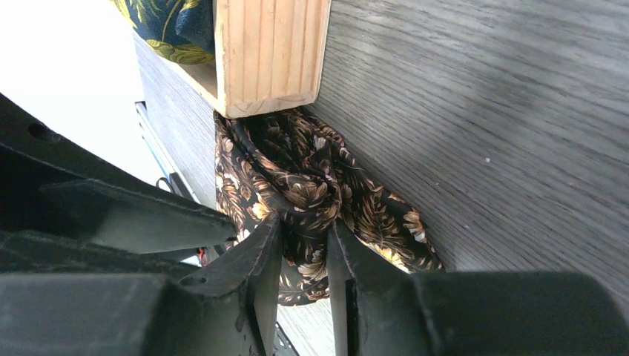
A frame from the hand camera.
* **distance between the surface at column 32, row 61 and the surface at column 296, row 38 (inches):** 21.0
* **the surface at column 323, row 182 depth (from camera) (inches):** 5.3
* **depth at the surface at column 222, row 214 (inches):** 6.2
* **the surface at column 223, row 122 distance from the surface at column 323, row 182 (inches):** 2.3
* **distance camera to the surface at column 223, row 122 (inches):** 6.1
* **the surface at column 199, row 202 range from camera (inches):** 16.6
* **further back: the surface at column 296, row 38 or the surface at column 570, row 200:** surface at column 296, row 38
